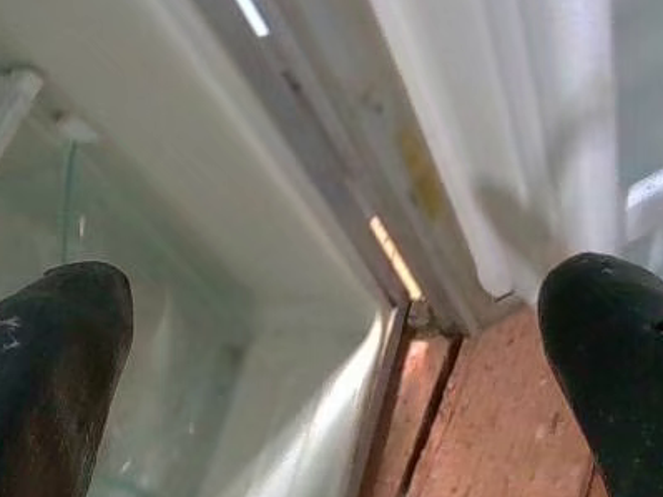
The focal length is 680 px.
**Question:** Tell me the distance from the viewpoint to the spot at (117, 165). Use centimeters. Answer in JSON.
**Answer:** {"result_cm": 33.1}

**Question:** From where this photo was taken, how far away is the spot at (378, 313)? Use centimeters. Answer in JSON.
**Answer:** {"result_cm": 42.5}

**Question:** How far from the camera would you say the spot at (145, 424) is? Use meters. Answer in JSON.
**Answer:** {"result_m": 0.391}

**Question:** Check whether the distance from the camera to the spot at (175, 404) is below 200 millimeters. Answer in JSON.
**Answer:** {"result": false}

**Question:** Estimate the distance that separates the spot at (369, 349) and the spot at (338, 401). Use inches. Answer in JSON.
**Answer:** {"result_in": 1.5}

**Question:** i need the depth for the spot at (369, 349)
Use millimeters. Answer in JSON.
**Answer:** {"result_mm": 420}

